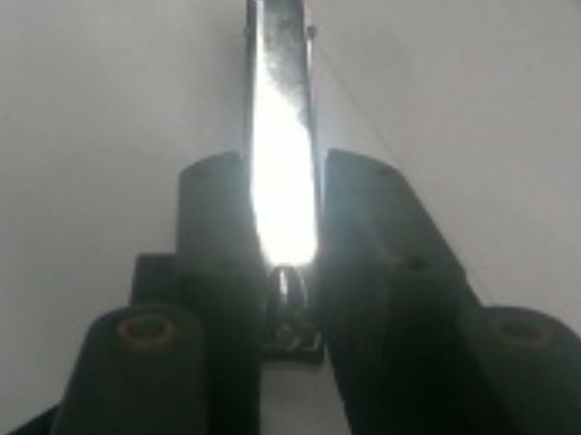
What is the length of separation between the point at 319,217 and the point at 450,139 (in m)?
0.040

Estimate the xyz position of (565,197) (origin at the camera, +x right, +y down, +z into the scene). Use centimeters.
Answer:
(4.4, -0.3, 12.5)

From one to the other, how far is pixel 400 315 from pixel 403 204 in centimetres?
1.8

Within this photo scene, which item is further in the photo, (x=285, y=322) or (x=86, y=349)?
(x=285, y=322)

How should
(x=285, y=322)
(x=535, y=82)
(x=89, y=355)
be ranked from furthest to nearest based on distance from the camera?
(x=535, y=82), (x=285, y=322), (x=89, y=355)

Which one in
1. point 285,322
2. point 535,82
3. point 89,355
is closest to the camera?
point 89,355

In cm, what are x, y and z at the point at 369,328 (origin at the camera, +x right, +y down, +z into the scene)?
(0.8, 1.2, 8.0)

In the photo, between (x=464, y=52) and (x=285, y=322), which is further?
(x=464, y=52)

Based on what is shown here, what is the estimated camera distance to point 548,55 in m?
0.127

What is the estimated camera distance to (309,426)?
0.407 ft

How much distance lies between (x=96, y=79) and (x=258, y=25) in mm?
42

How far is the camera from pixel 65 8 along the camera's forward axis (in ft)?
0.439

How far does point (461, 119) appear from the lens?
12.7cm

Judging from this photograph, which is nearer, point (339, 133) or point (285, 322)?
point (285, 322)

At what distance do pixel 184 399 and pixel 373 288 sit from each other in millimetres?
26

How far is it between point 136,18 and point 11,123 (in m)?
0.030

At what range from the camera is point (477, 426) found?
0.067 meters

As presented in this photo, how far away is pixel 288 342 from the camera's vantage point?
96 millimetres

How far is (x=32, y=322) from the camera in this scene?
128 mm

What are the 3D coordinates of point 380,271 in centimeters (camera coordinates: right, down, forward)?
(0.9, 0.6, 7.8)

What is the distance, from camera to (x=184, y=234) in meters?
0.085

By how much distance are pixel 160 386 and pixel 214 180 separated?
40 mm

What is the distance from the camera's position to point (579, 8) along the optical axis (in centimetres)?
12.8
